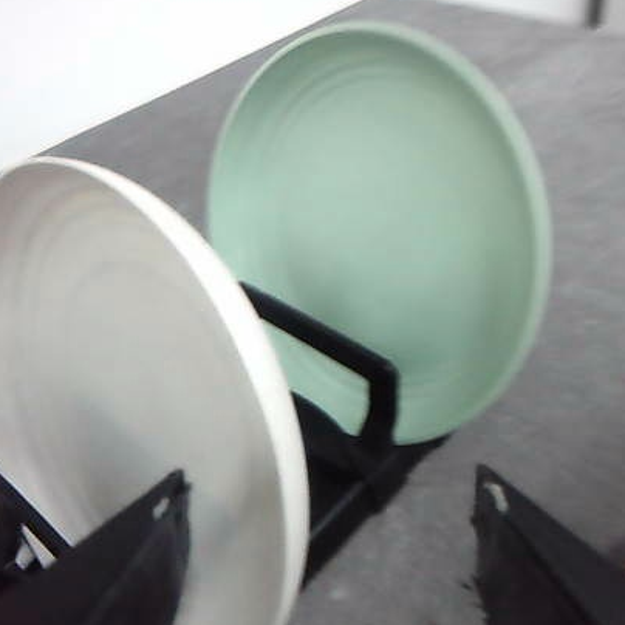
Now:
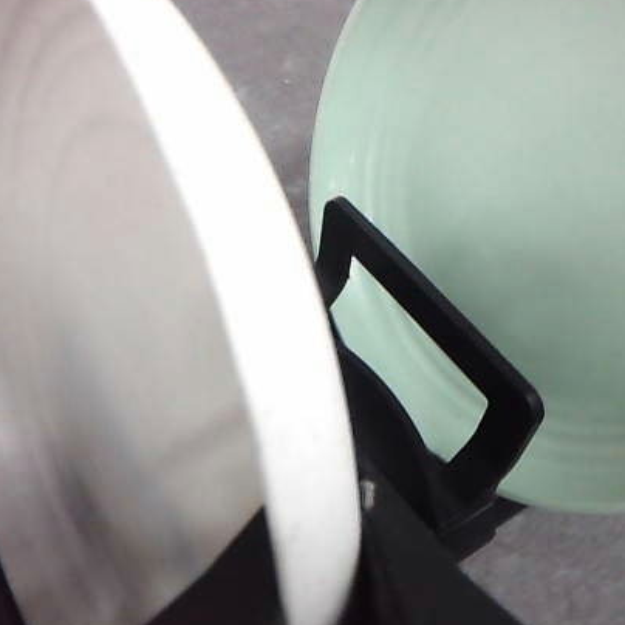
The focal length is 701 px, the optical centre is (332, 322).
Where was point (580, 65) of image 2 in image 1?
[362, 161]
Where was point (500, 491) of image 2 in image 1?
[394, 441]
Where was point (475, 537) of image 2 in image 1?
[393, 484]
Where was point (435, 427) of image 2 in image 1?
[345, 415]
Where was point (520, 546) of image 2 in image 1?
[428, 481]
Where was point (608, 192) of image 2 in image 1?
[402, 231]
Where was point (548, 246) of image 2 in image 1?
[380, 275]
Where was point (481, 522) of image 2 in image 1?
[394, 471]
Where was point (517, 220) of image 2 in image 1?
[357, 264]
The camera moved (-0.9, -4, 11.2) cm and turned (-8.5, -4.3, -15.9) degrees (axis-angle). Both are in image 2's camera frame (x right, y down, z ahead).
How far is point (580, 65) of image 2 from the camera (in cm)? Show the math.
Match in image 1: (362, 161)
Lens distortion: small
With the camera's turn undone = (362, 161) rotated by (8.5, 4.3, 15.9) degrees = (477, 69)
Parallax in x = 477 - 580 = -103 px
Pixels from centre = 477 - 332 = 145 px
Depth = (focal length * move right - pixels from centre * move ahead) / parallax = (701 * (-0.9) - 145 * 11.2) / (-103) = (-630.9 - 1624) / (-103) = -2254.9 / (-103) = 21.9 cm
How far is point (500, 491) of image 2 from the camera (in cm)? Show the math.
Match in image 1: (394, 441)
Lens distortion: small
With the camera's turn undone = (394, 441) rotated by (8.5, 4.3, 15.9) degrees = (425, 357)
Parallax in y = 357 - 491 = -134 px
Pixels from centre = 357 - 322 = 35 px
Depth = (focal length * move down - pixels from centre * move ahead) / parallax = (701 * (-4) - 35 * 11.2) / (-134) = (-2804 - 392) / (-134) = -3196 / (-134) = 23.9 cm
